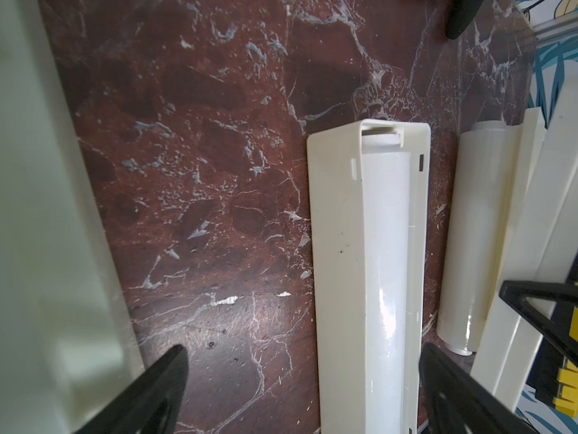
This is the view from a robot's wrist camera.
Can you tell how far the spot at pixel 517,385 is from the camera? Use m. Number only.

0.204

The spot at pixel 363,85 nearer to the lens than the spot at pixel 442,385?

no

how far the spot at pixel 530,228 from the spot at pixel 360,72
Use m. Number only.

0.194

